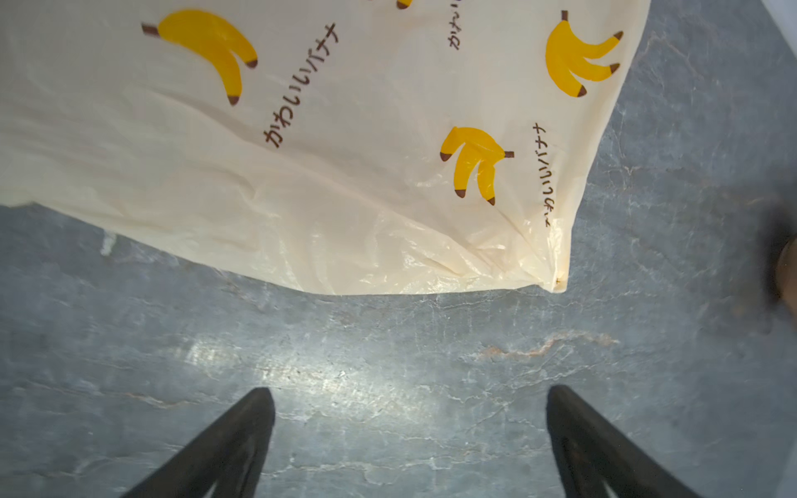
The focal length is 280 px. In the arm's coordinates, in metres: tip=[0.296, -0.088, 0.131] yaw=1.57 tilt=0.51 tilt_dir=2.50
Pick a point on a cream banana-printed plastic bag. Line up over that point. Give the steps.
Cream banana-printed plastic bag: pixel (322, 146)
Going straight down, the gripper lands at: (348, 309)
Gap right in the picture: about -0.017 m
Gap up in the picture: about 0.103 m
Picture right, in the arm's axes = (cos(yaw), sin(yaw)) = (cos(1.57), sin(1.57)) = (0.001, 1.000)
Picture up, in the arm's axes = (-sin(yaw), cos(yaw)) = (-1.000, 0.001)
Move = gap right * picture right + gap up * picture up = -0.017 * (0.001, 1.000) + 0.103 * (-1.000, 0.001) = (-0.103, -0.017) m
New position = tip + move = (0.296, -0.088) + (-0.103, -0.017) = (0.193, -0.105) m
Distance to move = sqrt((-0.103)^2 + (-0.017)^2) = 0.104 m
Lined up before moving (within 0.02 m)? 0.104 >= 0.02, so no
